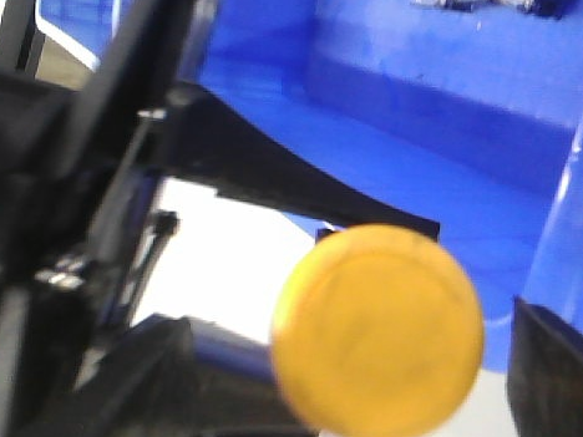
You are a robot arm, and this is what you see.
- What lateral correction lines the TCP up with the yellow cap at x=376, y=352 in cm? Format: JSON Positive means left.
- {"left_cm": -0.4}
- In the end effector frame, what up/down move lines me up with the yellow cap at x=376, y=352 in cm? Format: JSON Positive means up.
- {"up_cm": 0.7}
